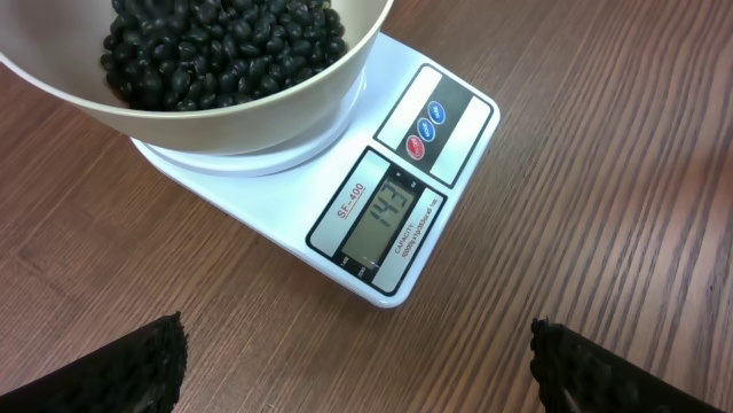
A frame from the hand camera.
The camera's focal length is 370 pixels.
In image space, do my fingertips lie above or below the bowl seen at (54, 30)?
below
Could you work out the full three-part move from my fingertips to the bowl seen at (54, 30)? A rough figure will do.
6 in to the left, then 3 in up, then 5 in forward
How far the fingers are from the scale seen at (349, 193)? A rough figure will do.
5 in
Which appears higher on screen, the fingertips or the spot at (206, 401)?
the fingertips
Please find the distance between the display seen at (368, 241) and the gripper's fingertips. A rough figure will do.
4 in
